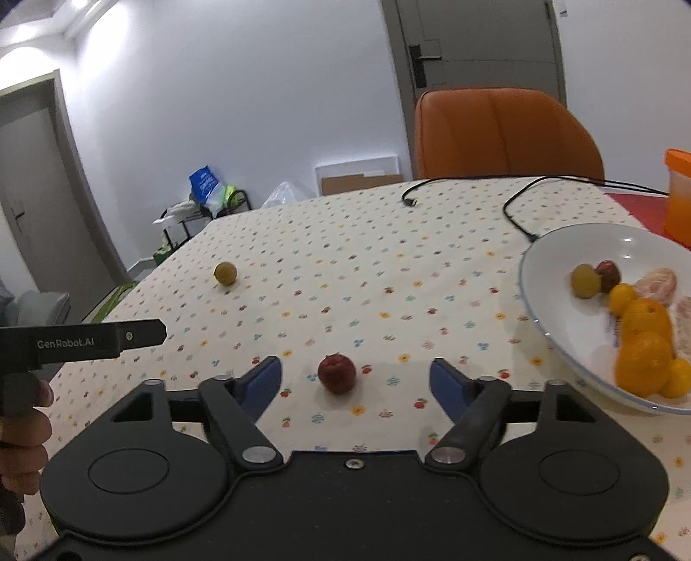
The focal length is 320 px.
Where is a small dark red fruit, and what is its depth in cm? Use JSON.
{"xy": [337, 369], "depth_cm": 19.0}
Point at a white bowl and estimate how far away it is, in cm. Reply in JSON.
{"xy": [579, 328], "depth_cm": 18.5}
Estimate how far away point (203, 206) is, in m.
1.771
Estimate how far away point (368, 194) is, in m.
0.500
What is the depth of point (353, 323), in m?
0.249
